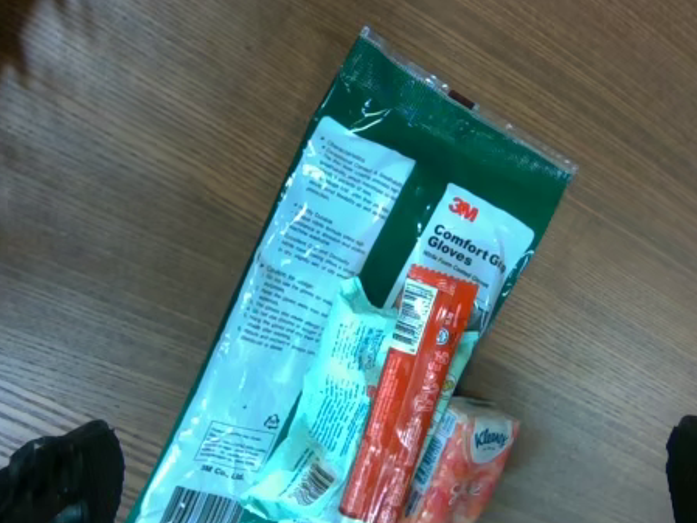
Fingertips to the red stick pack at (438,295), what's the distance? Answer: 13.7 cm
